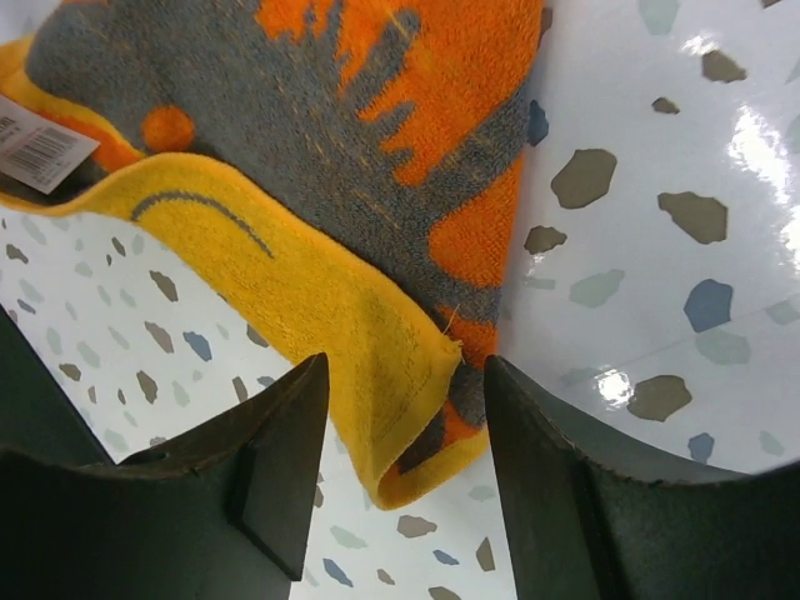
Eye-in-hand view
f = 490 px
How much further along its pointing direction must the tool tip go to reach the level of the white label at (x=40, y=150)?
(1) 5.0 centimetres
(2) 7.8 centimetres
(3) 3.2 centimetres
(4) 2.0 centimetres
Answer: (2)
How much further along its pointing direction must the tool tip go to reach the level of the towel at (x=320, y=150)?
(1) 5.2 centimetres
(2) 9.6 centimetres
Answer: (1)
For the next grasp on the white label at (x=40, y=150), shift left or shift right?
(1) left
(2) right
Answer: (1)
